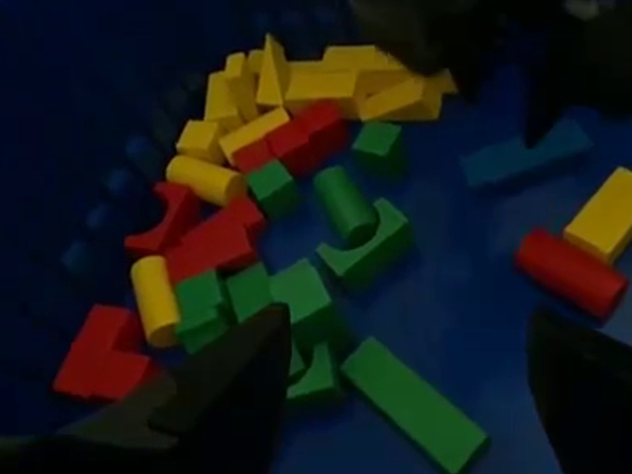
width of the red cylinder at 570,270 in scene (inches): 1.2
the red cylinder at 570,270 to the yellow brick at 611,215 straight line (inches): 1.8
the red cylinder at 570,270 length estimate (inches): 2.6
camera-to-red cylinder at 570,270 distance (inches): 12.6
